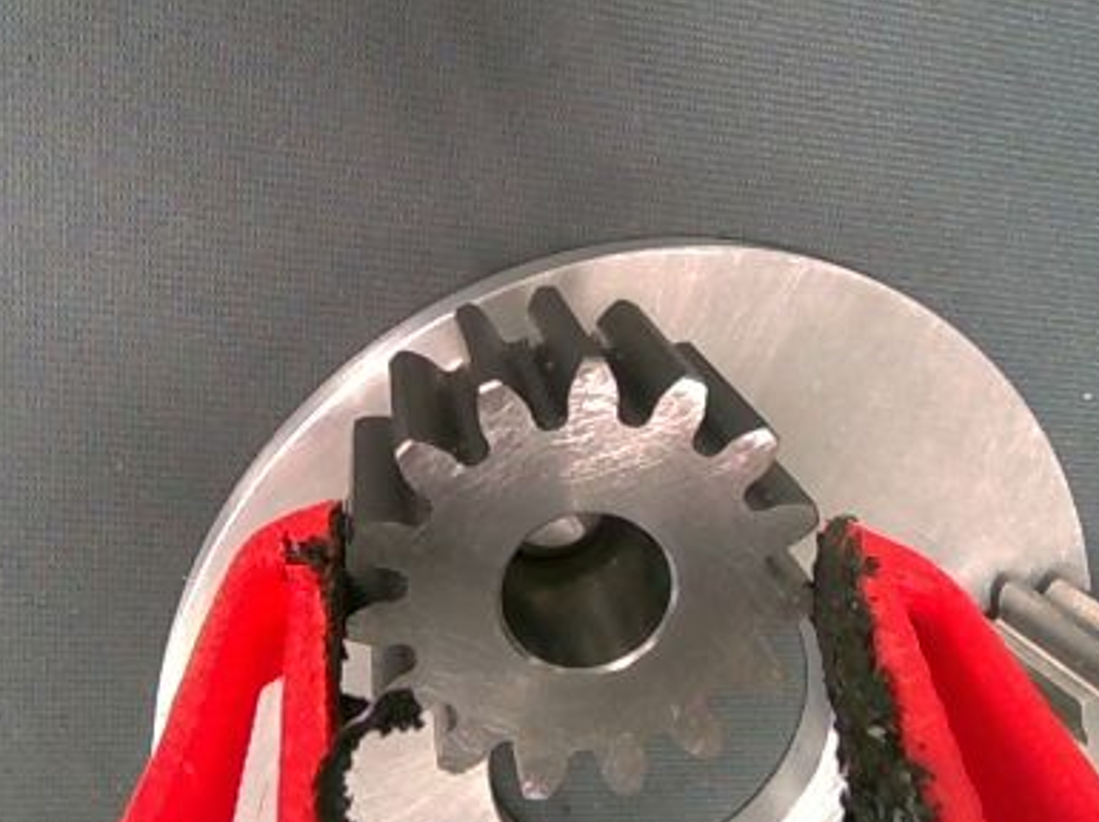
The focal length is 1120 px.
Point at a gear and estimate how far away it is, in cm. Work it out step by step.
Position in the image: (575, 506)
Edge pixels: (354, 538), (788, 547)
Span in the image = √((788 − 354)² + (547 − 538)²) = 434 px
True span ≈ 3.7 cm
Depth = focal length × true span ÷ span in the image = 1120 × 3.7 ÷ 434 = 9.5 cm
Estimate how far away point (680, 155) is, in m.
0.149
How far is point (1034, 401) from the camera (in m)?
0.168
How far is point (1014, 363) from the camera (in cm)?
16.6
